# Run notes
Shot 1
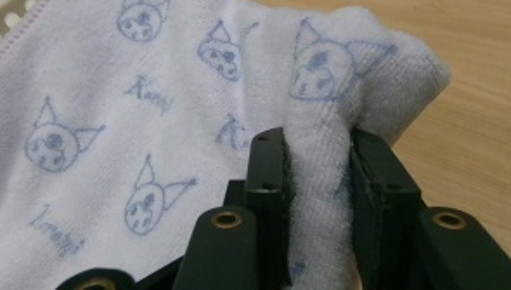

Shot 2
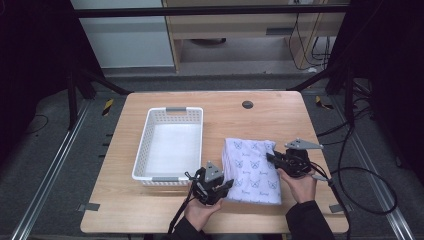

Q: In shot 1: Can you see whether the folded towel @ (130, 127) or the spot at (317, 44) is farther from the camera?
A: the folded towel @ (130, 127)
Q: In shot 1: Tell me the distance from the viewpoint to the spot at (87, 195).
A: 0.119 m
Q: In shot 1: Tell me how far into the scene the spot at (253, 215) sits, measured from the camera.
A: 0.070 m
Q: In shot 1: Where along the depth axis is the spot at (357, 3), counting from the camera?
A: 0.292 m
